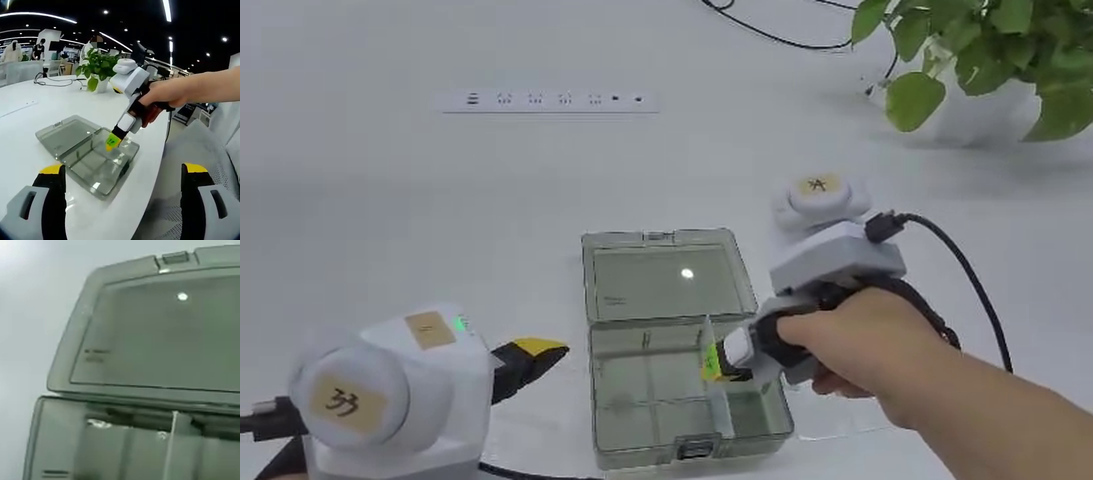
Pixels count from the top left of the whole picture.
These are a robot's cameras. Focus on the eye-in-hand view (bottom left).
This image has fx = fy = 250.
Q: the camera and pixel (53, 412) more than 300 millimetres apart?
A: no
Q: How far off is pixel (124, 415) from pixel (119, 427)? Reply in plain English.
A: The distance from pixel (119, 427) to pixel (124, 415) is 16 millimetres.
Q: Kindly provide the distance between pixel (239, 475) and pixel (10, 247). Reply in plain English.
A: Going straight from pixel (239, 475) to pixel (10, 247) covers 621 millimetres.
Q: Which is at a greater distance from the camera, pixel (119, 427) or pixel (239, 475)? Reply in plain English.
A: Looking at pixel (119, 427) and pixel (239, 475), the one further back is pixel (119, 427).
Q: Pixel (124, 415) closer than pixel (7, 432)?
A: yes
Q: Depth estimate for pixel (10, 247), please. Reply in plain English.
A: The estimated depth of pixel (10, 247) from the camera is 523 millimetres.
